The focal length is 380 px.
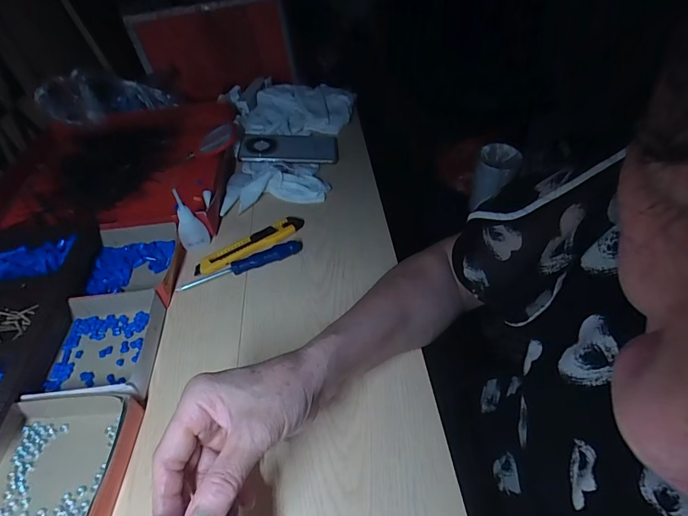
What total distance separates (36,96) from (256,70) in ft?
1.461

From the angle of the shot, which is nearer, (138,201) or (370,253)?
(370,253)

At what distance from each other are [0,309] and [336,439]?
1.367 feet

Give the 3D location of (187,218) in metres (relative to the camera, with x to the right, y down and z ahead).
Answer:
(-0.198, -0.050, 0.481)

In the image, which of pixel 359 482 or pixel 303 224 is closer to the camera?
pixel 359 482

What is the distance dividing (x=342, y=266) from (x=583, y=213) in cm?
28.7

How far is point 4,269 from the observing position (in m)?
0.478

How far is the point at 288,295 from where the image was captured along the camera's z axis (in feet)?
1.504

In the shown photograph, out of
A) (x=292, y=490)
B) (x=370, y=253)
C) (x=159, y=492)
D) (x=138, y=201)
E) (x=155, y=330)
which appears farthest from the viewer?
(x=138, y=201)

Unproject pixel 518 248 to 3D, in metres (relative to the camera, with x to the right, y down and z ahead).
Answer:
(0.156, -0.009, 0.342)

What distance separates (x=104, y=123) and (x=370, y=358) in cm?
68.0

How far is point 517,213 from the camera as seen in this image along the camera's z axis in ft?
1.128

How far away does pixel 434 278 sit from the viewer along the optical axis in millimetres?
388

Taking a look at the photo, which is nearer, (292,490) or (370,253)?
(292,490)

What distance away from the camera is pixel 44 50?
67.0cm

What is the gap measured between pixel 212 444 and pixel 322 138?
542 mm

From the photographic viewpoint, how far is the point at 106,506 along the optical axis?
29.3 cm

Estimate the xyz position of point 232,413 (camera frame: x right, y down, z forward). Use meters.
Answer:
(-0.076, 0.105, 0.258)

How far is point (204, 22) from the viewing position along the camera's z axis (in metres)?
0.789

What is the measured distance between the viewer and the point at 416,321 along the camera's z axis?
0.365 meters

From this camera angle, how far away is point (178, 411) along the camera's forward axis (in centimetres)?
25.8

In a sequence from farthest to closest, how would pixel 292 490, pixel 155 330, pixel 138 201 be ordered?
pixel 138 201, pixel 155 330, pixel 292 490

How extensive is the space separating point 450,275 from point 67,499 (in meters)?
0.392
